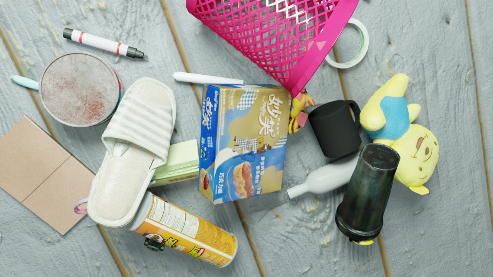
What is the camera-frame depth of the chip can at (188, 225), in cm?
68.3
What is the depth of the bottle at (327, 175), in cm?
73.4
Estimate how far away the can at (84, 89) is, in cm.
62.2
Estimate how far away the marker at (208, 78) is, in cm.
66.7
